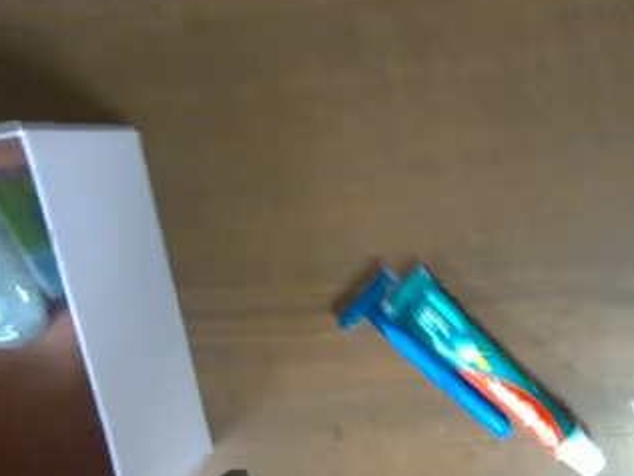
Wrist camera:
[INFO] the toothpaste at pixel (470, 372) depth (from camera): 34 cm
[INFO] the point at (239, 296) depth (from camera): 39 cm
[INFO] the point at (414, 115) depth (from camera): 35 cm
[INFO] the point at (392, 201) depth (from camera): 36 cm
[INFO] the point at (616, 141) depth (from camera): 32 cm
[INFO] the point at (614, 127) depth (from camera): 32 cm
